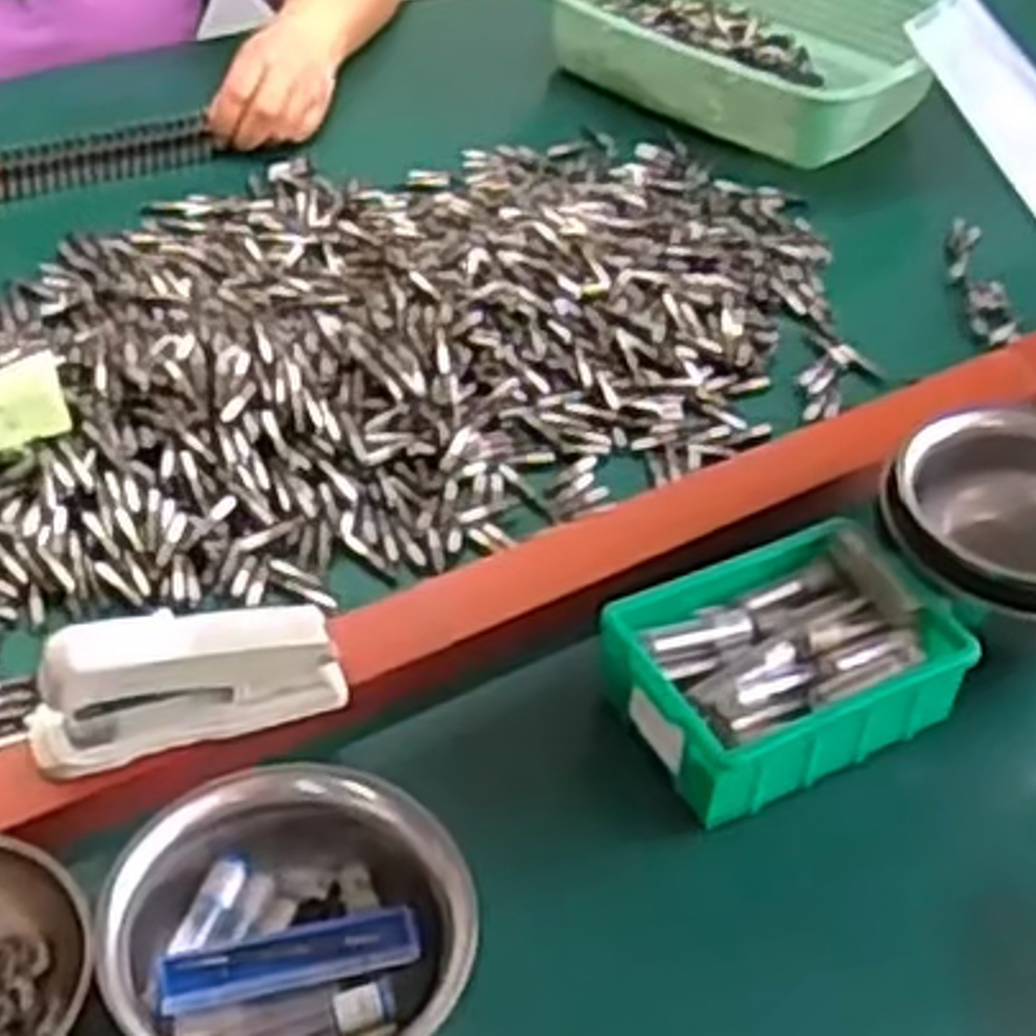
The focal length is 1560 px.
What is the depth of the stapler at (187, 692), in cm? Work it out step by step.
Edges: (26, 719), (332, 639)
Actual span ≈ 13.2 cm
Span in the image = √((332 − 26)² + (719 − 639)²) = 316 px
Distance = focal length × actual span / span in the image = 1560 × 13.2 / 316 = 65.2 cm
